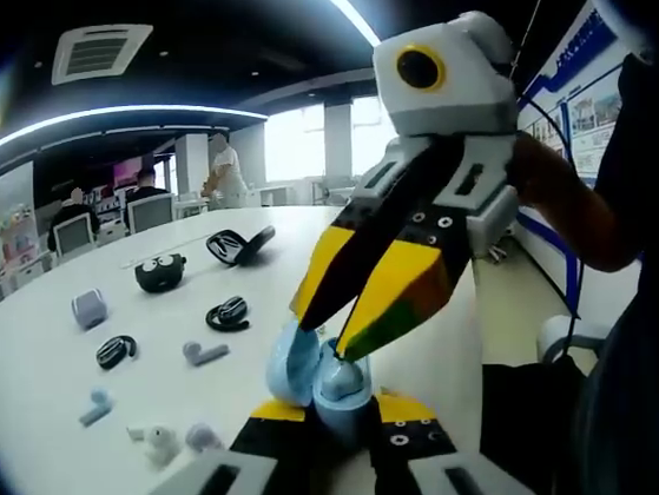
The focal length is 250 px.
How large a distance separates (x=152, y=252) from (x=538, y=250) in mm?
3241

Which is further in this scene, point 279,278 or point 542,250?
point 542,250

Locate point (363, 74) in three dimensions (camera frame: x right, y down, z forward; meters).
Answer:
(0.529, -2.976, 3.482)

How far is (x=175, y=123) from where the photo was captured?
423.3 centimetres

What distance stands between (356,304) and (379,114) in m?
5.02

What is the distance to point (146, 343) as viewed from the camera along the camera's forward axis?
16.0 centimetres

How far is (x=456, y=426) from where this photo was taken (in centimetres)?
8.8

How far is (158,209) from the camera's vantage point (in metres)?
1.66

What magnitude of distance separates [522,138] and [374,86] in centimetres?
490.7

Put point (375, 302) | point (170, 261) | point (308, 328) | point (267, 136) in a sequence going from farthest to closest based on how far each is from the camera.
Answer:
1. point (267, 136)
2. point (170, 261)
3. point (308, 328)
4. point (375, 302)

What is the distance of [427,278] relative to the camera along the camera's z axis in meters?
0.08

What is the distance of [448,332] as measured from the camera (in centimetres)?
16.6

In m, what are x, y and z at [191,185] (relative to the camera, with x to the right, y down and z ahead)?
(-3.406, -1.610, 5.379)

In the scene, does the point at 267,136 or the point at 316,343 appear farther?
the point at 267,136

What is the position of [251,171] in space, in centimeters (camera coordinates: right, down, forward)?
(-189.2, -188.0, 568.9)

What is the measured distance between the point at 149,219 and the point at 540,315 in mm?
3047

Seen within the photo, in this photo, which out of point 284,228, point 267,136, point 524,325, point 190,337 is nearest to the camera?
point 190,337

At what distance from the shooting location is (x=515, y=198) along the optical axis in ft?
0.27

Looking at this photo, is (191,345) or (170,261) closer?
(191,345)

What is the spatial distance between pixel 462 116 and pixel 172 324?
0.878 ft

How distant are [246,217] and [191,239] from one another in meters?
0.27

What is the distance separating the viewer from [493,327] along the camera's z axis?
4.109 ft

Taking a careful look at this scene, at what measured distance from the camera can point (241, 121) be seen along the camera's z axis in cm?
528.9
